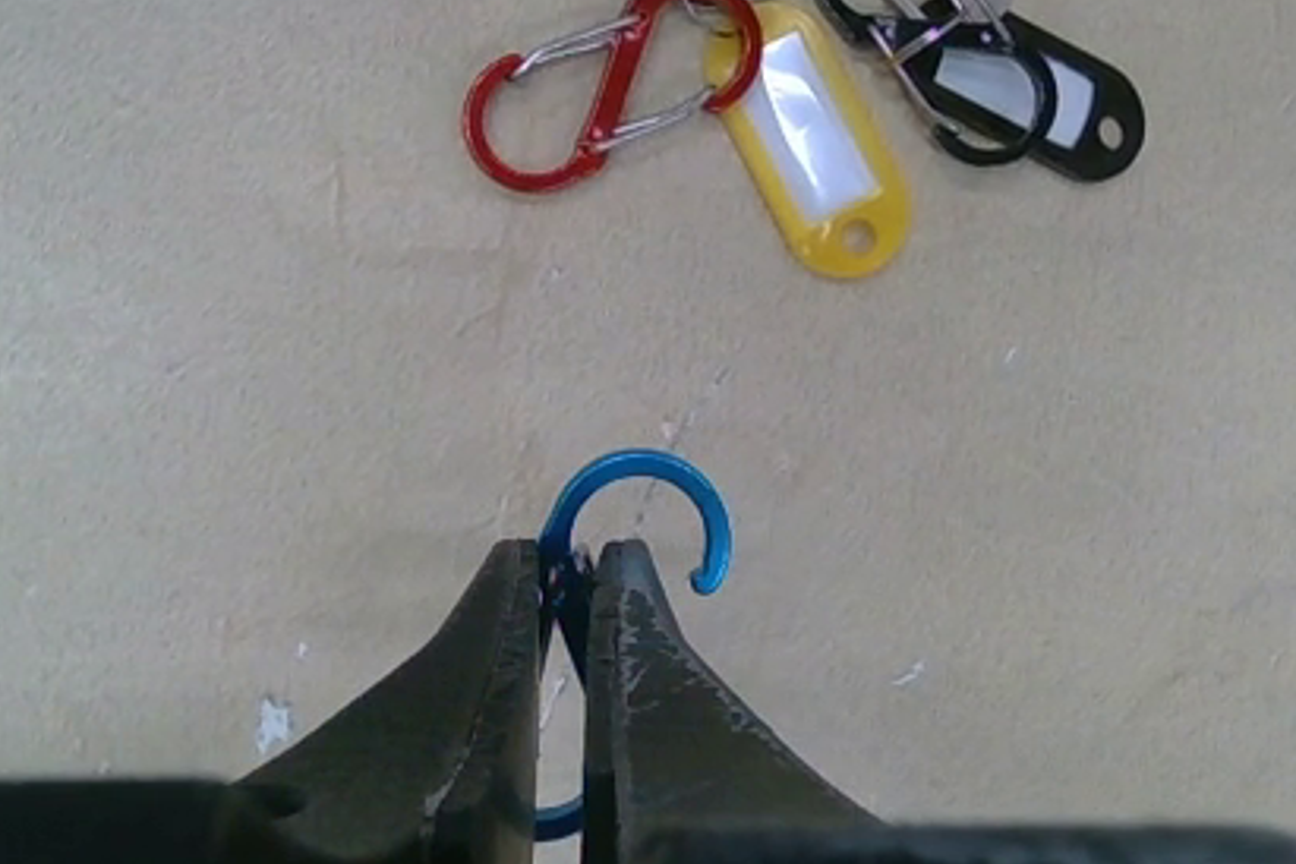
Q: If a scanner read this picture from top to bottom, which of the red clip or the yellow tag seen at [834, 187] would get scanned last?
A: The yellow tag.
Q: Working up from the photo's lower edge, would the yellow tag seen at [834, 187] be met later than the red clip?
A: No.
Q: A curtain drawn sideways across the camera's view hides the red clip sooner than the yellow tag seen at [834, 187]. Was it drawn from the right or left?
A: Left.
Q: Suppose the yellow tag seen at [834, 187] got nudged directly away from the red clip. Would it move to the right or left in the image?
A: Right.
